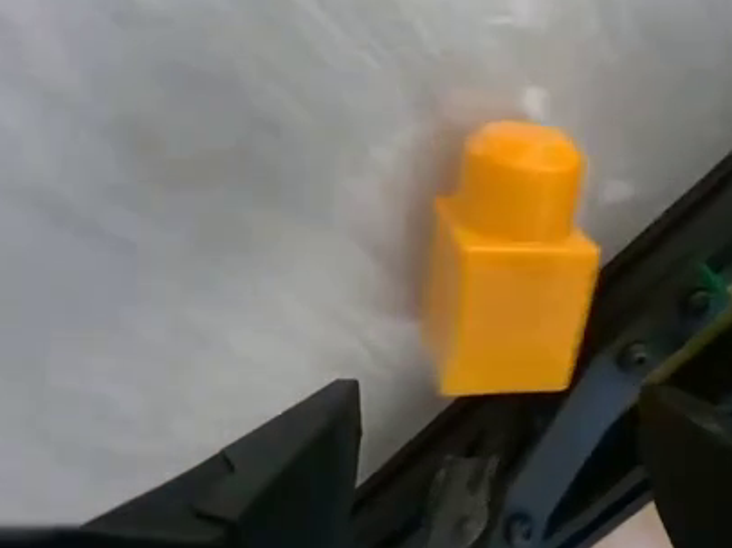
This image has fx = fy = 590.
How far apart are the fingertips and the yellow block?
(a) 35 mm
(b) 75 mm
a
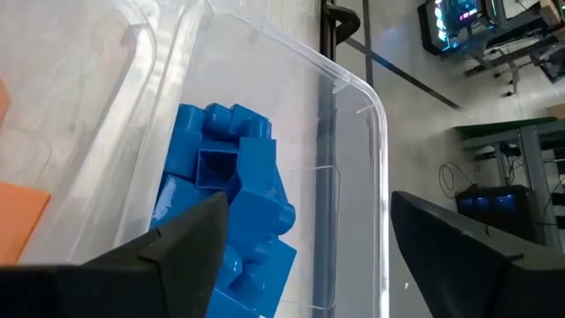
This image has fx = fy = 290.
How far apart are the fingertips and the small blue block located at (218, 153)?
(a) 594 mm
(b) 142 mm
(c) 291 mm
b
